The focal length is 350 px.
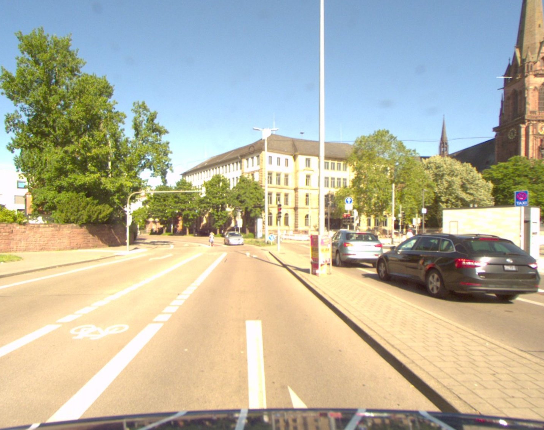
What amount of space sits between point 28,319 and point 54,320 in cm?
69

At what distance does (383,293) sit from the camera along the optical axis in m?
9.07

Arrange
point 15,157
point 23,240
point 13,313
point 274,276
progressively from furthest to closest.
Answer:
point 15,157, point 23,240, point 274,276, point 13,313

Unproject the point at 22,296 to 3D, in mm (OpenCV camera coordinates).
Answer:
(-7102, 2308, 9189)

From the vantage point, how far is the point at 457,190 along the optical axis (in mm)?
66811

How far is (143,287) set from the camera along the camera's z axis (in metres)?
10.7

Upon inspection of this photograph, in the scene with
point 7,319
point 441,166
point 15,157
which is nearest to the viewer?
point 7,319

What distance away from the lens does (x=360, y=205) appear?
67.3m

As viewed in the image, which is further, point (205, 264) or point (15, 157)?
point (15, 157)

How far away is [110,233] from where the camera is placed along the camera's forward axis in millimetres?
34402

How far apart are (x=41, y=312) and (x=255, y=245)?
3017 cm

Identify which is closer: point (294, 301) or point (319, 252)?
point (294, 301)

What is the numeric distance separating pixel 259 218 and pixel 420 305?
6091 centimetres

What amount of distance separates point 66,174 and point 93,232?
5898 mm

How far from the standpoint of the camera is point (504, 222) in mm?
18635

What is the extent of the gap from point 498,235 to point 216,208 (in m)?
64.7

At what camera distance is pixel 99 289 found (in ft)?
33.3

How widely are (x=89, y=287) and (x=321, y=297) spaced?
744cm

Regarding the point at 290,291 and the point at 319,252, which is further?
the point at 319,252

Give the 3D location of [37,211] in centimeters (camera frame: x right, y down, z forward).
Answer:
(-3814, -60, 5345)

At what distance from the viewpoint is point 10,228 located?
948 inches

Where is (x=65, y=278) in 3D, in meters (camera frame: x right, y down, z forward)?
(-8.21, 2.50, 12.98)

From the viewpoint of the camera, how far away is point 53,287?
1084 cm
